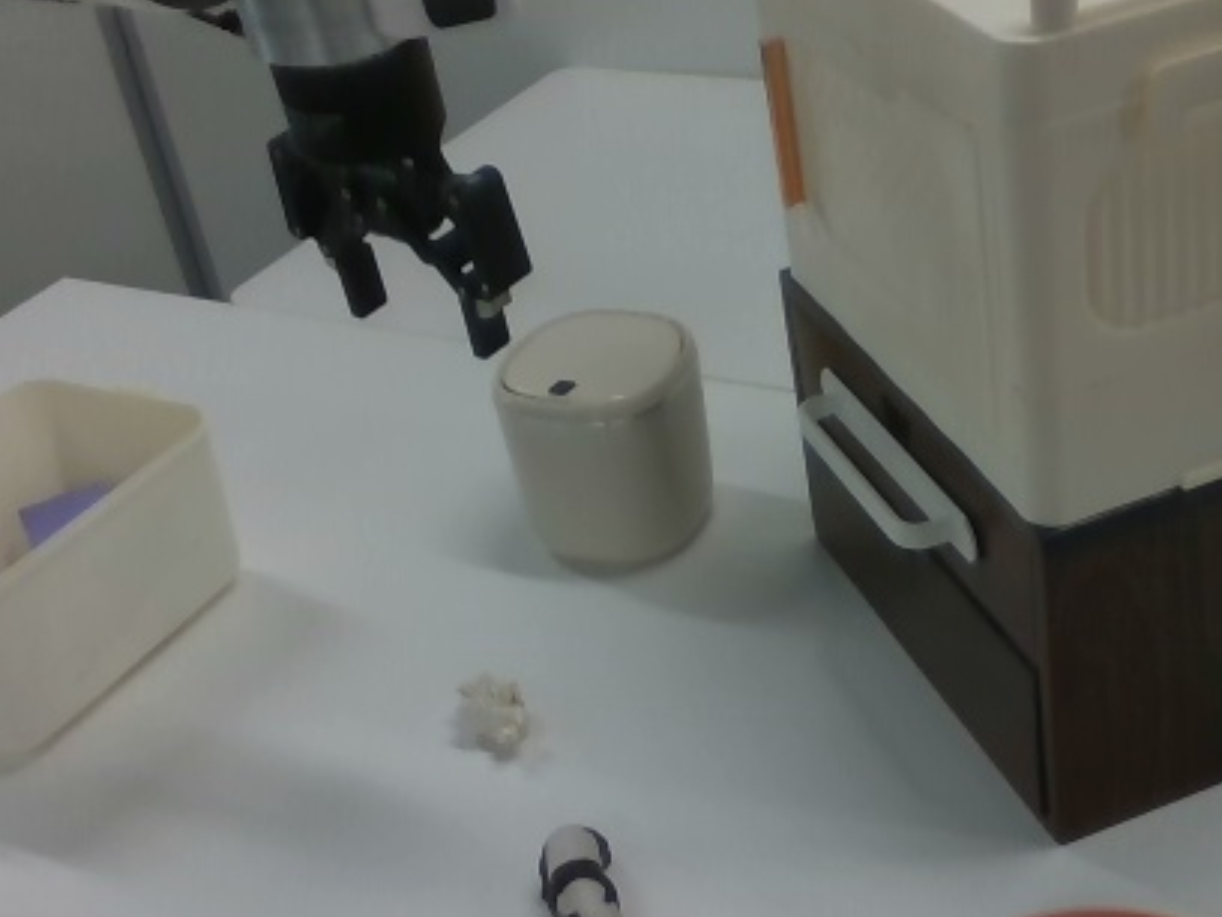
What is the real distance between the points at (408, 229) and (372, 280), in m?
0.096
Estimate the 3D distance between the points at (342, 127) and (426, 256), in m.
0.077
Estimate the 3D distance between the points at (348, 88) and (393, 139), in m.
0.033
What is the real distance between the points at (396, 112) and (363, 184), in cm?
6.1
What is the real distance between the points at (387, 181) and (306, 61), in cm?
8.2
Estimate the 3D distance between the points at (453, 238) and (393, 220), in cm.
3.0
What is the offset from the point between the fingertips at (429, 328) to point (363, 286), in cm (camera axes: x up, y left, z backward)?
2.4, 3.8, -1.3
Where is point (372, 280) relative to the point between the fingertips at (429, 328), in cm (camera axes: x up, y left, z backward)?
2.7, 3.4, -1.7
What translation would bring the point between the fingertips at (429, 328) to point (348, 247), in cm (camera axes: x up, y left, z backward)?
4.3, 4.2, 0.2
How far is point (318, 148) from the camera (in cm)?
86.3
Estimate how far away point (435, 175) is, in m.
0.885
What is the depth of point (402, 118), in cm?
85.9
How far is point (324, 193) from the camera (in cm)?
96.3
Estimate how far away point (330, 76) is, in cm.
84.6
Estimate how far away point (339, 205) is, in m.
0.912
